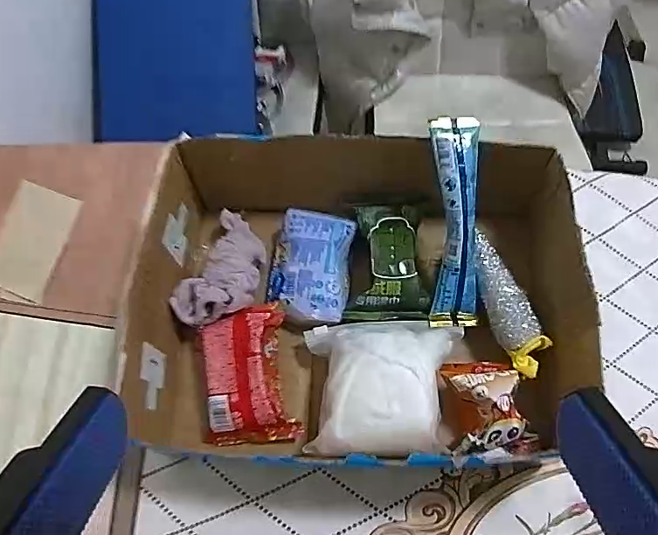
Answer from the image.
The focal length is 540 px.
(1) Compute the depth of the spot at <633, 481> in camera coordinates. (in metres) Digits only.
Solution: 0.078
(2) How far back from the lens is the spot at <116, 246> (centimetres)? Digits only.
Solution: 53.0
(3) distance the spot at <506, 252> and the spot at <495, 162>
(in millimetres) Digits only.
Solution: 97
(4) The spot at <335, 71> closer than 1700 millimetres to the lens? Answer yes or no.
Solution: Yes.
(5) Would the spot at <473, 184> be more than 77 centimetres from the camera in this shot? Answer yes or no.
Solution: No.
